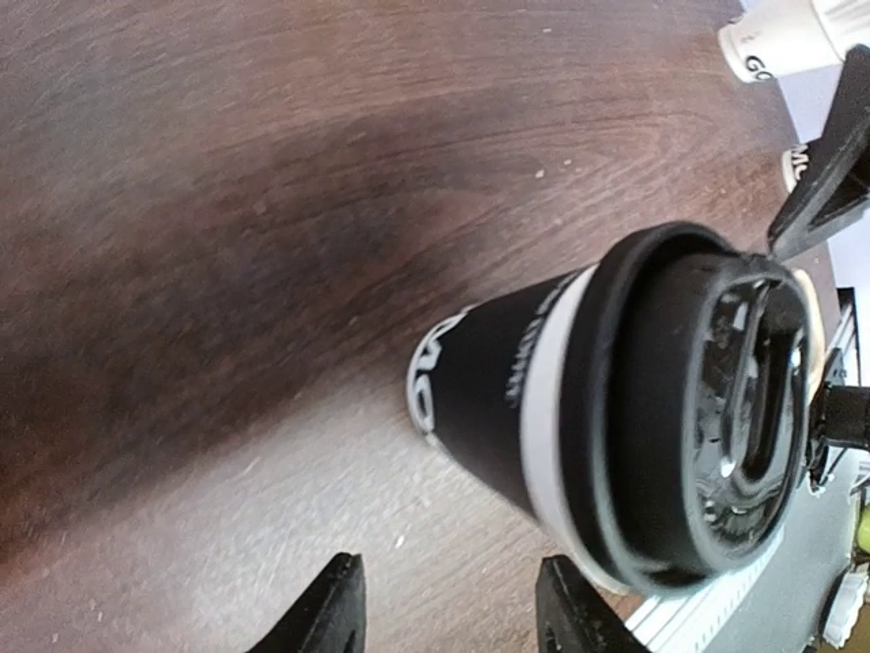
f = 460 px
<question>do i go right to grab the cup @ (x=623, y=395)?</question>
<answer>yes</answer>
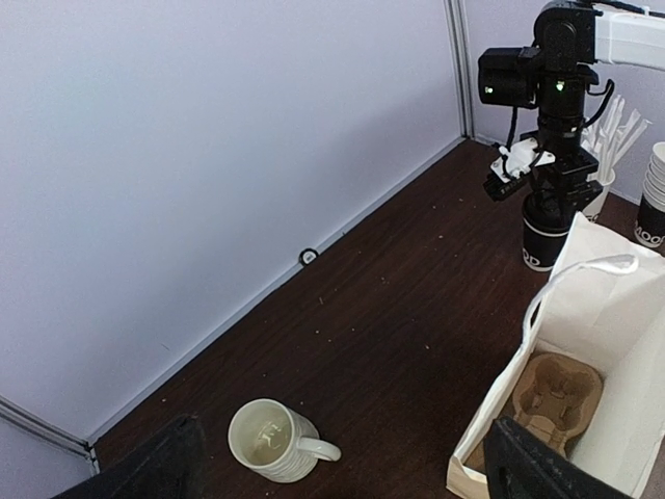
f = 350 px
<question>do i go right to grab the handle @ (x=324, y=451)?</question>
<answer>no</answer>
